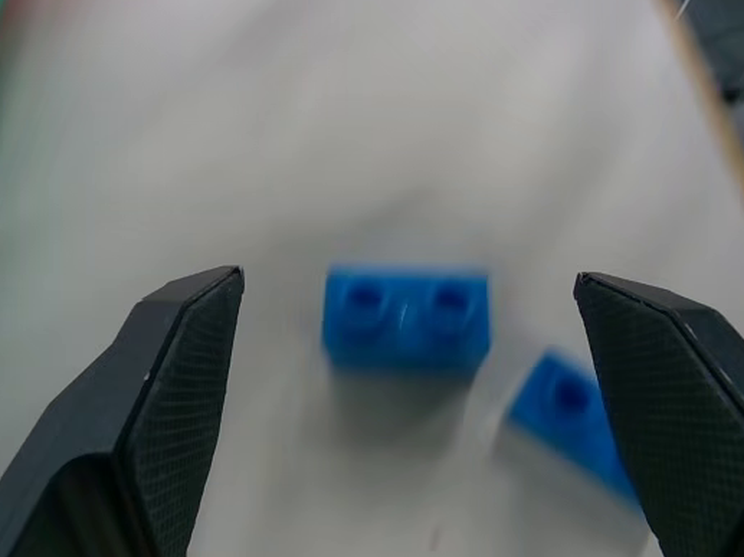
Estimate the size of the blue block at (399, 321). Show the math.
True size ≈ 3.4 cm
Endpoints: (324, 318), (489, 325)
Apparent size = √((489 − 324)² + (325 − 318)²) = 165 px
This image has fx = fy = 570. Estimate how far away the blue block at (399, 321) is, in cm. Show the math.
Distance from the camera = focal length × true size / apparent size = 570 × 3.4 / 165 = 11.7 cm
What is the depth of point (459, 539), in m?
0.110
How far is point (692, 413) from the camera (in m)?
0.068
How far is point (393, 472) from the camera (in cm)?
11.6
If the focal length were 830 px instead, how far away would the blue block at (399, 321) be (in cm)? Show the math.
Distance from the camera = focal length × true size / apparent size = 830 × 3.4 / 165 = 17.1 cm
